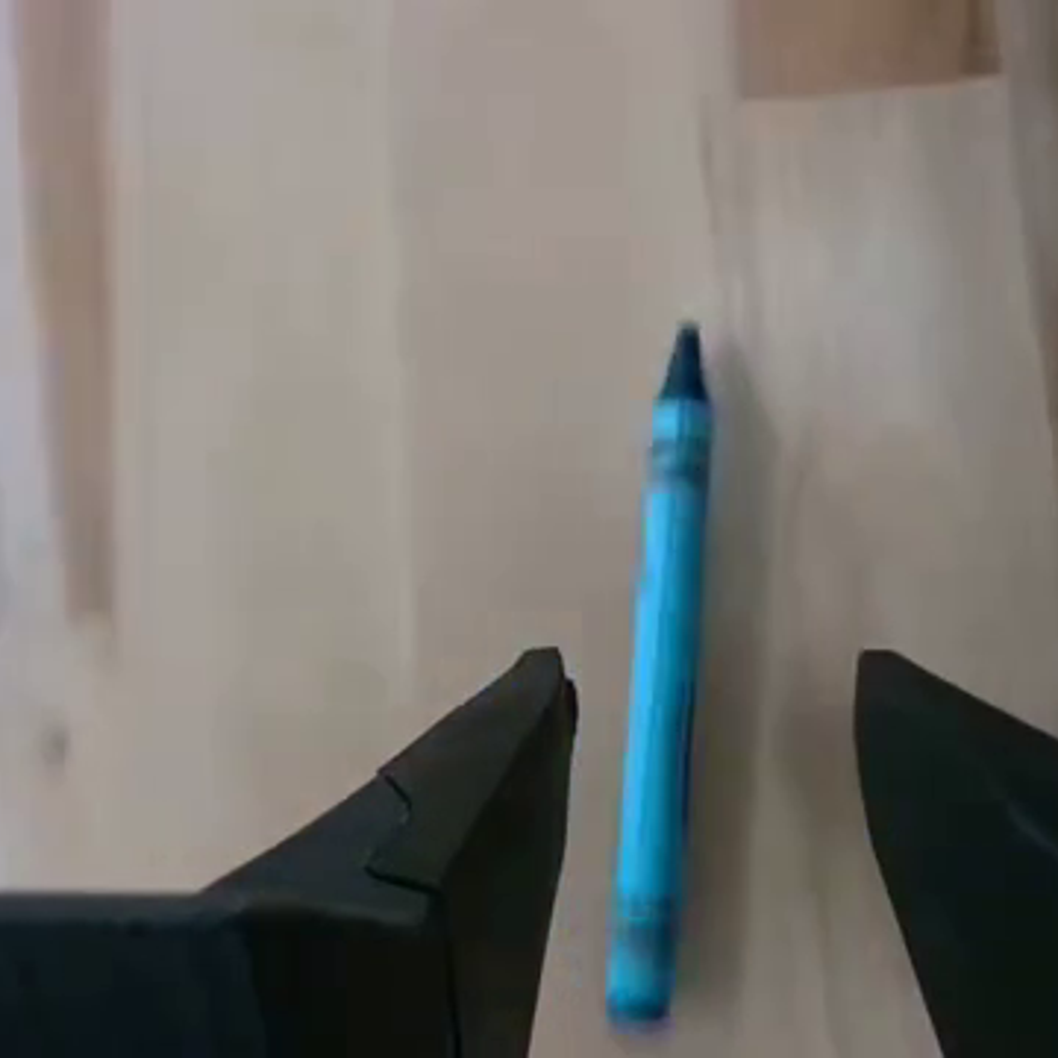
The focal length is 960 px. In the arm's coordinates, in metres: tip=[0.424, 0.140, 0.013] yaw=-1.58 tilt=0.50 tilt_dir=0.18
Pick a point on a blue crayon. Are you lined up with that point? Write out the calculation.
Blue crayon: at (659, 677)
Where the gripper would land: (725, 698)
Gap right in the image ≈ -0.008 m
Gap up in the image ≈ 0.003 m
Image right, in the arm's axes = (cos(yaw), sin(yaw)) = (cos(-1.58), sin(-1.58)) = (-0.009, -1.000)
Image up, in the arm's axes = (-sin(yaw), cos(yaw)) = (1.000, -0.009)
Move = gap right · image right + gap up · image up = -0.008 · (-0.009, -1.000) + 0.003 · (1.000, -0.009) = (0.003, 0.008) m
Target = tip + move = (0.424, 0.140) + (0.003, 0.008) = (0.427, 0.148) m
Distance to move = √(0.003² + 0.008²) = 0.009 m
Lined up (within 0.02 m)? 0.009 < 0.02, so yes
